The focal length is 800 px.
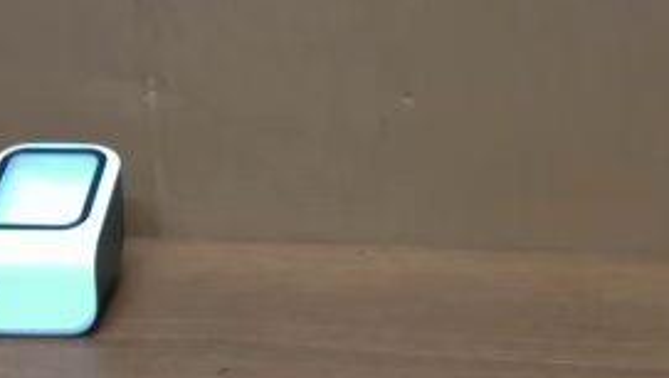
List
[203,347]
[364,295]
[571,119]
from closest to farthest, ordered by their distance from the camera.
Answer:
[203,347] < [364,295] < [571,119]

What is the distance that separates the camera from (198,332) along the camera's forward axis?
0.50 metres

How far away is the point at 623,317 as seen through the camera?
0.53 meters

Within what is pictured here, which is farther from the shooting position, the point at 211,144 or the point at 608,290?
the point at 211,144

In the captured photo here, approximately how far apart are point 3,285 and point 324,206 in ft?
0.82

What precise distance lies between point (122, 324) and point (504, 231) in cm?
30.2

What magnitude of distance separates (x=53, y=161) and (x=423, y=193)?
272 millimetres

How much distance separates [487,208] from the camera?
2.053ft

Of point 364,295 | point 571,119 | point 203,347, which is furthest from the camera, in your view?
point 571,119

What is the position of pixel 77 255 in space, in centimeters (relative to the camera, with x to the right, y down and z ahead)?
(-15.5, 4.1, 48.0)

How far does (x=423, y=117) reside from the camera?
1.986ft

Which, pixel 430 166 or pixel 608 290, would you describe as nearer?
pixel 608 290

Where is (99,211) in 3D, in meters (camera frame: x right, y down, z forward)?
(-0.149, 0.015, 0.510)

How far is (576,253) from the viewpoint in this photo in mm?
627

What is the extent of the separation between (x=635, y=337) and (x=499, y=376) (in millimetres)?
108

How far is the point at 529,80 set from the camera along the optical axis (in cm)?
59.2

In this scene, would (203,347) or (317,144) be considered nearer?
(203,347)

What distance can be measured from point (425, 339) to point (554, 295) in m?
0.12

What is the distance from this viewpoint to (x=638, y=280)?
23.01 inches

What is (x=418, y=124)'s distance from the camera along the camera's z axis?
0.61 m

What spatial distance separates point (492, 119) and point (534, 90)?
3.6 cm

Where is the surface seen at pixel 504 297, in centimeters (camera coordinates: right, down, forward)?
(11.9, 7.6, 55.5)

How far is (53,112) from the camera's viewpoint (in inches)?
24.46
